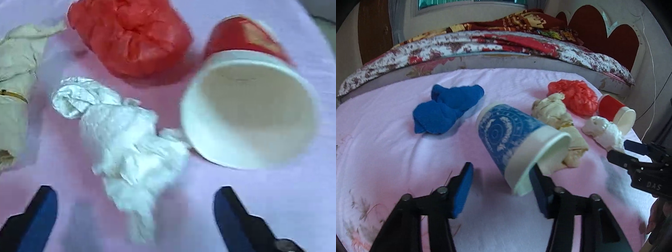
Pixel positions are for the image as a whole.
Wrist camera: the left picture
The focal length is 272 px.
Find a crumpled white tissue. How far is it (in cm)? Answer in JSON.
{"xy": [127, 137], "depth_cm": 12.1}
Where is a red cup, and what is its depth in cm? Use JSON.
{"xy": [246, 101], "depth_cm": 12.5}
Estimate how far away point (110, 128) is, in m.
0.124
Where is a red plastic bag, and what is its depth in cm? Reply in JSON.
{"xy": [131, 30], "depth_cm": 17.0}
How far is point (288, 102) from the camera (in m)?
0.113
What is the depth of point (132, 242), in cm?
12.5
